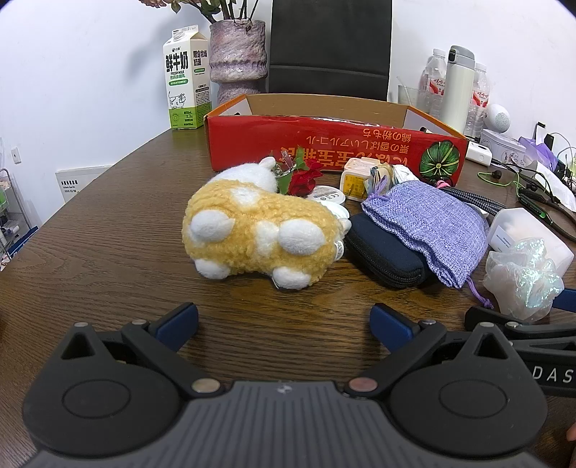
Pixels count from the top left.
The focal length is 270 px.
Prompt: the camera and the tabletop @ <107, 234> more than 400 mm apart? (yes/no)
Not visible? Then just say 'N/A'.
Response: No.

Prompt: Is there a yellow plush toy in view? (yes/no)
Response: Yes.

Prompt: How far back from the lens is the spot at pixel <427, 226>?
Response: 170 mm.

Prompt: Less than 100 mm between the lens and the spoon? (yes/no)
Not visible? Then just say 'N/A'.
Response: N/A

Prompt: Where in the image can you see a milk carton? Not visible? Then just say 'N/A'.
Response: <185, 77>

